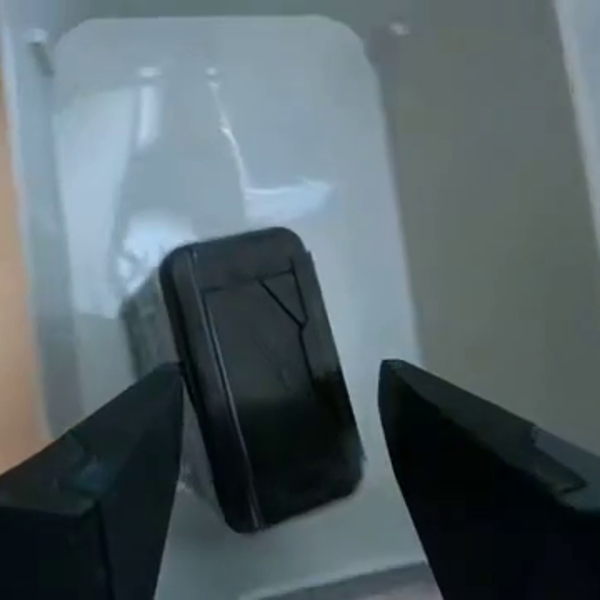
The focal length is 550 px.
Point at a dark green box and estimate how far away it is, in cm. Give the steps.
Pixel: (259, 375)
Endpoints: (204, 240), (281, 522)
Span in the image = √((281 − 204)² + (522 − 240)²) = 292 px
Actual span ≈ 5.7 cm
Distance = focal length × actual span ÷ span in the image = 550 × 5.7 ÷ 292 = 10.7 cm
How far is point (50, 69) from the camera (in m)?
0.19
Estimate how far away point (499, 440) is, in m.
0.07
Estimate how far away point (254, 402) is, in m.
0.11
